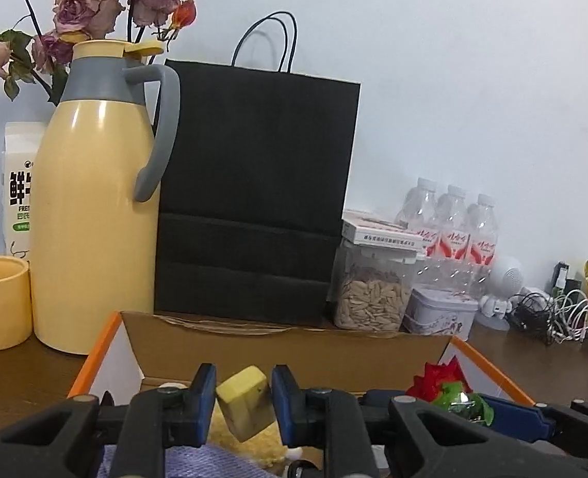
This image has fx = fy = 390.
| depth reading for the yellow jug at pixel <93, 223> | 0.313 m. |
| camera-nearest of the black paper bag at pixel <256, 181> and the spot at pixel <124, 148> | The spot at pixel <124, 148>. |
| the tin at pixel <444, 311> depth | 0.526 m. |
